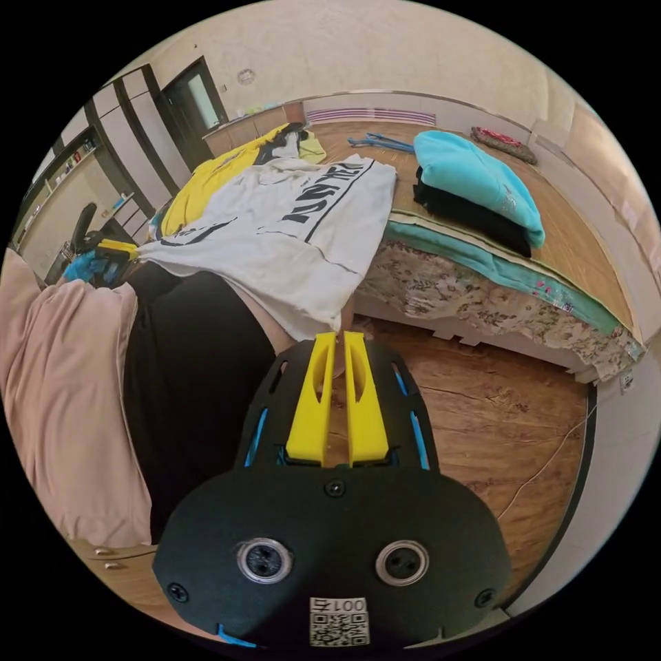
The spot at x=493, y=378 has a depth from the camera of 67 centimetres.
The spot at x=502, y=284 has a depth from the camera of 32 centimetres.
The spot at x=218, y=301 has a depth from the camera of 18 centimetres.
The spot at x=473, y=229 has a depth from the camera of 31 centimetres.
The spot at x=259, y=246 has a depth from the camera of 23 centimetres.
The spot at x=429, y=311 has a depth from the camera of 51 centimetres.
